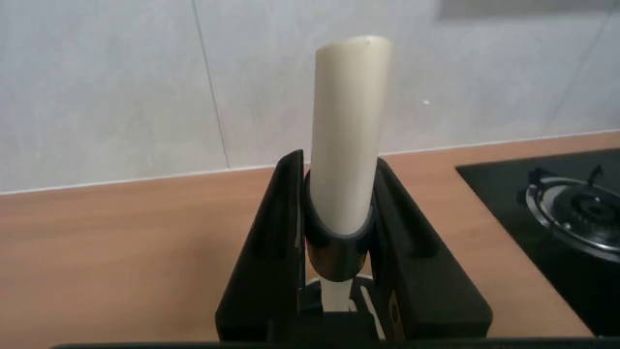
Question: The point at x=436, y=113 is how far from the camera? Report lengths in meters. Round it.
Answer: 0.67 m.

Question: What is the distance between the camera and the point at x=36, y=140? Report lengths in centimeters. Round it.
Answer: 59 cm.

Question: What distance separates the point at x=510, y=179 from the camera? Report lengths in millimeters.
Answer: 648 mm.

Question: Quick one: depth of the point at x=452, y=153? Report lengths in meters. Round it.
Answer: 0.72 m.

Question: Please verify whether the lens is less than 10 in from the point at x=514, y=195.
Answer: No.

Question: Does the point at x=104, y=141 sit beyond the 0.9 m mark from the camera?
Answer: No.

